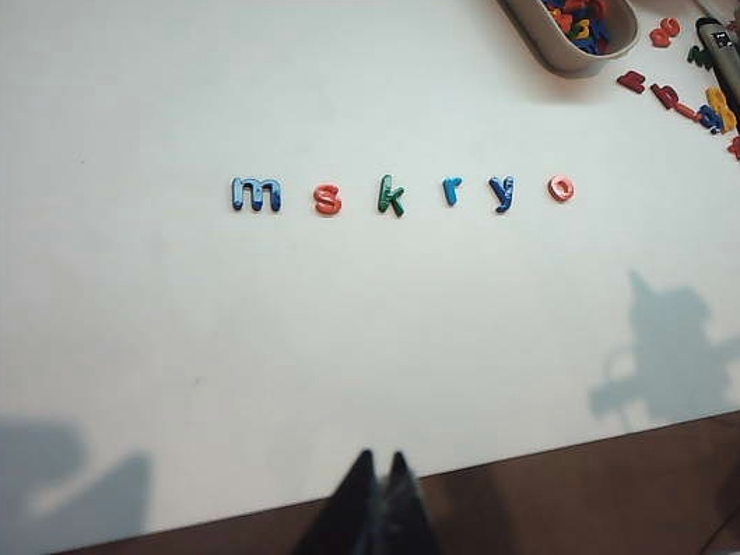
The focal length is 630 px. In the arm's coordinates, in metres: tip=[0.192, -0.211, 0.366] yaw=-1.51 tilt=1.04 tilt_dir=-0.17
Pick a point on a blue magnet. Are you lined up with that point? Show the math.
Blue magnet: at (249, 183)
Spot straight below the gripper: (201, 534)
Offset right in the image: about -0.013 m (measured in the arm's xy plane; from this camera angle, the point appears right of the landing spot)
Offset up in the image: about 0.231 m
Image right, in the arm's axes = (cos(yaw), sin(yaw)) = (cos(-1.51), sin(-1.51)) = (0.061, -0.998)
Image up, in the arm's axes = (-sin(yaw), cos(yaw)) = (0.998, 0.061)
Move = offset right * image right + offset up * image up = -0.013 * (0.061, -0.998) + 0.231 * (0.998, 0.061) = (0.230, 0.027) m
Goal = tip + move = (0.192, -0.211) + (0.230, 0.027) = (0.422, -0.184) m
Distance to move = sqrt(0.230^2 + 0.027^2) = 0.232 m
Lined up (within 0.02 m)? 0.232 >= 0.02, so no
